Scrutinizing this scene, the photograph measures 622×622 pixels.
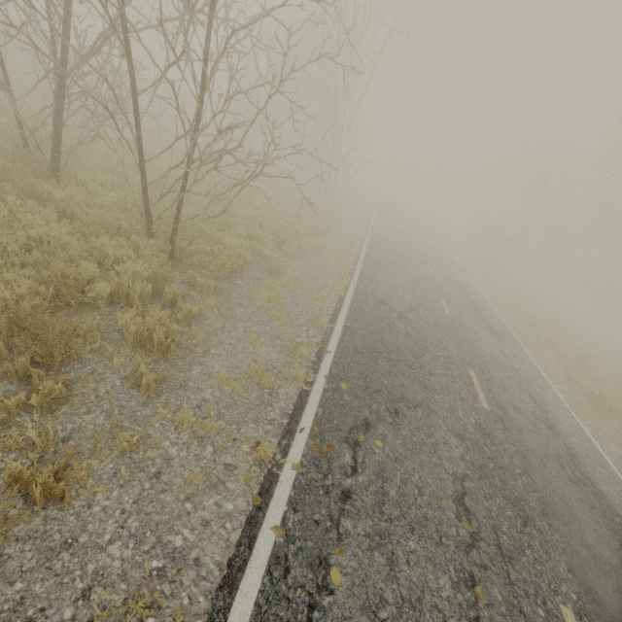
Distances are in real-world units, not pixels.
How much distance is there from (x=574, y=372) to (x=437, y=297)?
609 cm

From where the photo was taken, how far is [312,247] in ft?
38.9

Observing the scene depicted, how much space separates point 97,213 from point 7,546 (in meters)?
6.19

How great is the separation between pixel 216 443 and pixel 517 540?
13.9ft

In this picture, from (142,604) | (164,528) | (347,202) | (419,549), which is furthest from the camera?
(347,202)

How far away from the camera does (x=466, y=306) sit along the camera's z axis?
13227 mm

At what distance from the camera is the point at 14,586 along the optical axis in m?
2.30

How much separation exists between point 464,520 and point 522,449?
2.87 meters

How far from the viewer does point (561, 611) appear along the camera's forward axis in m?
3.63

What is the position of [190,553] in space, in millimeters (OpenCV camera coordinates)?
(-1108, 2239, 2871)

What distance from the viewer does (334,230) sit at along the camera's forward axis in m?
15.8

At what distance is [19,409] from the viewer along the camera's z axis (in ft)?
10.7

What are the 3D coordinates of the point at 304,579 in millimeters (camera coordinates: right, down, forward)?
(-59, 2528, 2926)

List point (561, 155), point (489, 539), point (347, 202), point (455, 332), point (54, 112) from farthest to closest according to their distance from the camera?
point (561, 155), point (347, 202), point (455, 332), point (54, 112), point (489, 539)

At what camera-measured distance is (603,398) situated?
405 inches

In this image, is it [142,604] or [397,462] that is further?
[397,462]

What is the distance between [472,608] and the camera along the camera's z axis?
3260 mm

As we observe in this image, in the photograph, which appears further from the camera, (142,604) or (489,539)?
(489,539)

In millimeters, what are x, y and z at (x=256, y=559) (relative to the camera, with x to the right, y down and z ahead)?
(-517, 2336, 2926)

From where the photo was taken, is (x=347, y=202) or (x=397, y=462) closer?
(x=397, y=462)

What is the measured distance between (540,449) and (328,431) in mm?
4944

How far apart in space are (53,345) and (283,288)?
513cm
